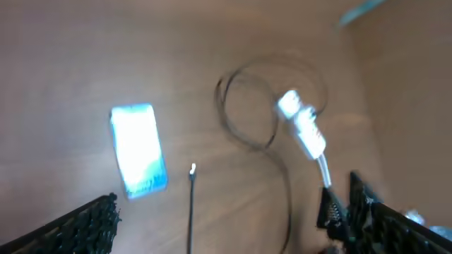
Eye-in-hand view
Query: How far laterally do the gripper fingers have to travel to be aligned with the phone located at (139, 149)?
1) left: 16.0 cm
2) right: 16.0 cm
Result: 1)
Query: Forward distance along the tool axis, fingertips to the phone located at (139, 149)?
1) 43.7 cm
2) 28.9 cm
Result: 2)
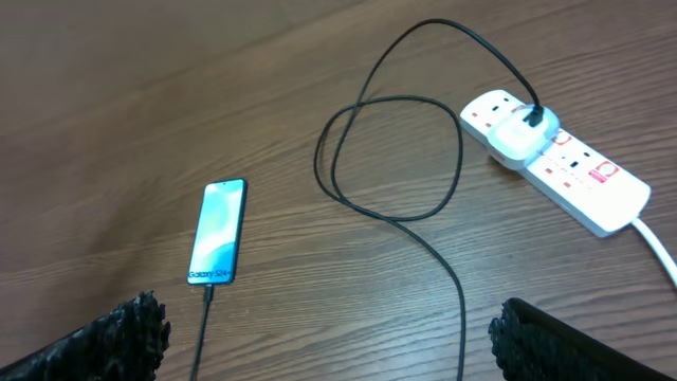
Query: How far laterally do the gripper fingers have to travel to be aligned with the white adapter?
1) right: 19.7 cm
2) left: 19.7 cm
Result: 1)
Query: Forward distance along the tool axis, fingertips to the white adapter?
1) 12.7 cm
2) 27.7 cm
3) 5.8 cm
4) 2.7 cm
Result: 2)
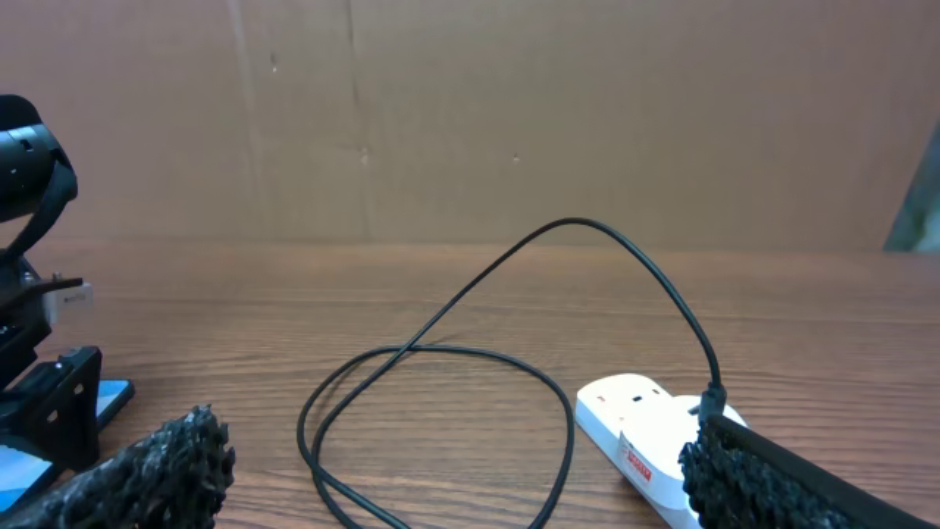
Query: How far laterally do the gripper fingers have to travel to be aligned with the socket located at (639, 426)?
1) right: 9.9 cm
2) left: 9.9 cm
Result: 1)
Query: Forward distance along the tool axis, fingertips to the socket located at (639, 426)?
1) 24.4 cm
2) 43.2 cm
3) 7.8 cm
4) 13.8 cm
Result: 4)
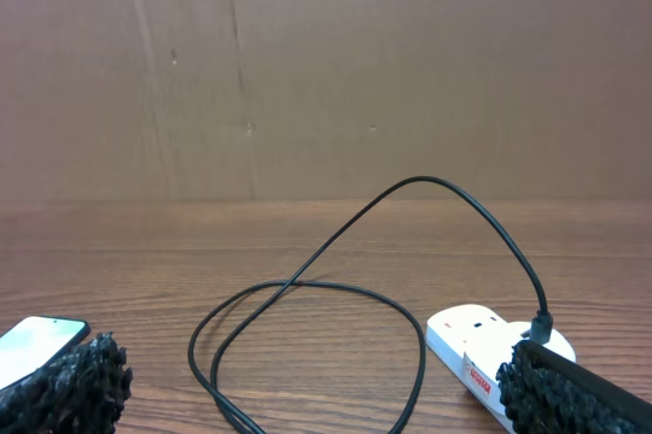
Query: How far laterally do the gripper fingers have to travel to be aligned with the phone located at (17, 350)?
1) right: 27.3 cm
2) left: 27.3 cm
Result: 2)
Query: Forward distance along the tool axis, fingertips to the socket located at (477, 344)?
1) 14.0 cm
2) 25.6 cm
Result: 1)
